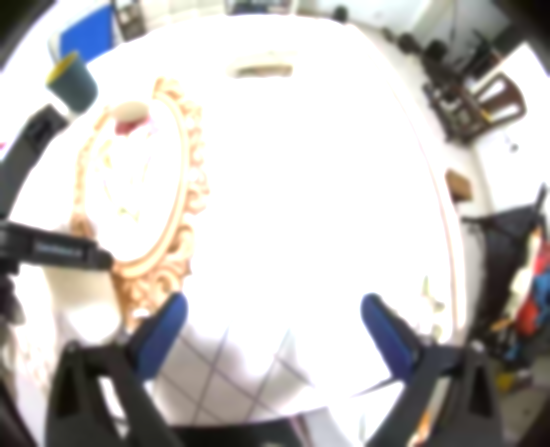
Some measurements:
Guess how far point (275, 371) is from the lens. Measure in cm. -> Roughly 19.2 cm from the viewpoint.
